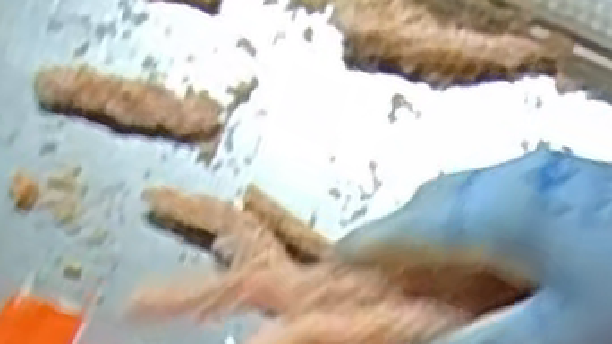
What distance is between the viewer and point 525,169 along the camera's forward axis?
0.42 meters

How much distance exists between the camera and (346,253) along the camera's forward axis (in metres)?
0.46

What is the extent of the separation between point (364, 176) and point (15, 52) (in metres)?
0.19

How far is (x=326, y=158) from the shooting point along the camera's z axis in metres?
0.65

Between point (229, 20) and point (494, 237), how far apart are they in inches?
12.07

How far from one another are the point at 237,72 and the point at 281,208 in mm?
82

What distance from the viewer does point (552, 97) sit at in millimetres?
655

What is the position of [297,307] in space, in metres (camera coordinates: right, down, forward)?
(-0.003, 0.048, 0.462)

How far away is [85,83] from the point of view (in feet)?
2.18

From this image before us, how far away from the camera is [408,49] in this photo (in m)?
0.66

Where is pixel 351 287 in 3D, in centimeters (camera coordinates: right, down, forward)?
(1.6, 4.1, 46.0)

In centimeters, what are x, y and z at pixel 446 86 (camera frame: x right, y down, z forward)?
(7.2, -4.3, 65.9)

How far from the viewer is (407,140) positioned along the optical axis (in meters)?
0.65

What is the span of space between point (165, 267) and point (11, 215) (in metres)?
0.08

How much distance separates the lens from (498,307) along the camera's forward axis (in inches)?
16.87

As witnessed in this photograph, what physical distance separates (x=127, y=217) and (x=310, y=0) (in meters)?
0.15

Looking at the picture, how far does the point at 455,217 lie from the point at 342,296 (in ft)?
0.18

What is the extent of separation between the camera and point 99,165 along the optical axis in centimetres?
66.1
